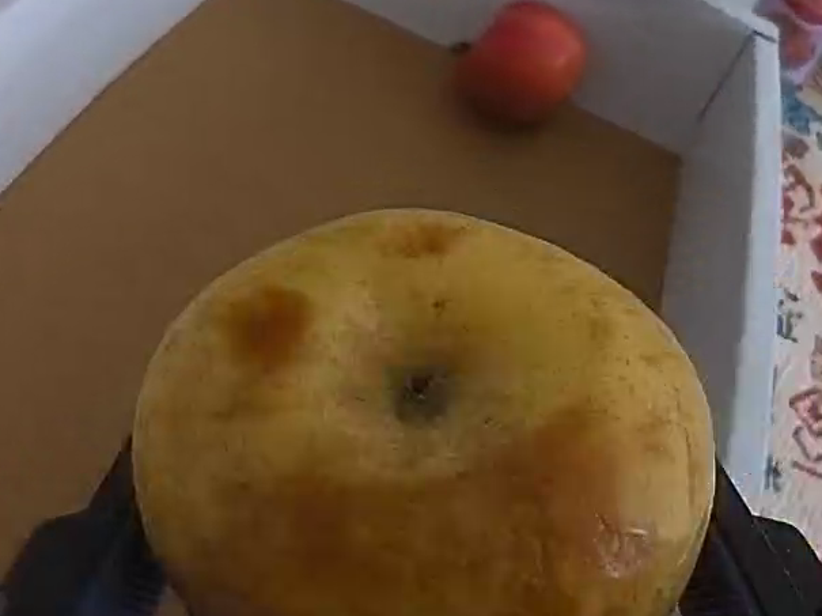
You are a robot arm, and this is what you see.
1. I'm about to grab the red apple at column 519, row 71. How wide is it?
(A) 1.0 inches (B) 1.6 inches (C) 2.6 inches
C
